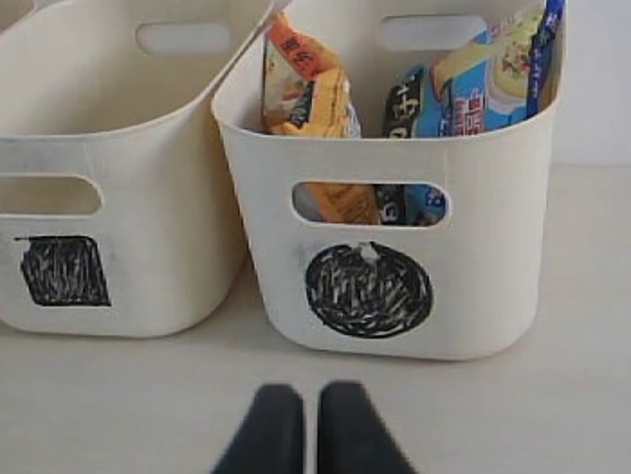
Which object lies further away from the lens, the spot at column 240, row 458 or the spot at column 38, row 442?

the spot at column 38, row 442

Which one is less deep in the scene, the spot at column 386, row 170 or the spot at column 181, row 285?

the spot at column 386, row 170

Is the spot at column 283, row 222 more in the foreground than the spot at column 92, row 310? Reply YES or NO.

YES

